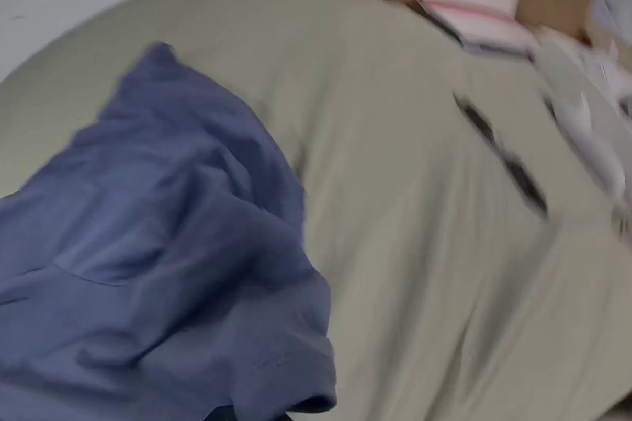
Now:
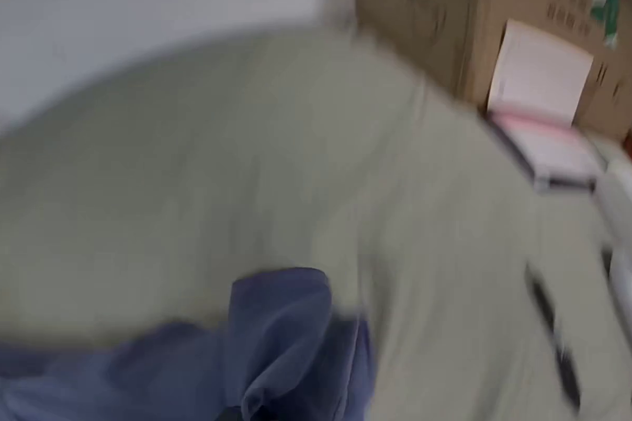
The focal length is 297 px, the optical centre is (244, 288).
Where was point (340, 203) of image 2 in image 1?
[265, 64]
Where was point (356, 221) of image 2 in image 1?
[279, 73]
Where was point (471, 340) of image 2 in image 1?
[400, 143]
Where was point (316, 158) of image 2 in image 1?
[247, 42]
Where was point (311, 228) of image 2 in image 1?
[238, 83]
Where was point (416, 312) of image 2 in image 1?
[338, 125]
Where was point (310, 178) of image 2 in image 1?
[240, 54]
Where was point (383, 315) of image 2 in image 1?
[305, 129]
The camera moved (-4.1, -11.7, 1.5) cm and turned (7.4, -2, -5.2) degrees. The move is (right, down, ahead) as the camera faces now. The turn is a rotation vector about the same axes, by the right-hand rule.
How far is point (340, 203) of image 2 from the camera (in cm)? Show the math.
In image 1: (265, 64)
Lens distortion: too large to triangulate
Depth: about 27.2 cm
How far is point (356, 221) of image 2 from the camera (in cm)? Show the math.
In image 1: (279, 73)
Lens distortion: too large to triangulate
Depth: about 25.9 cm
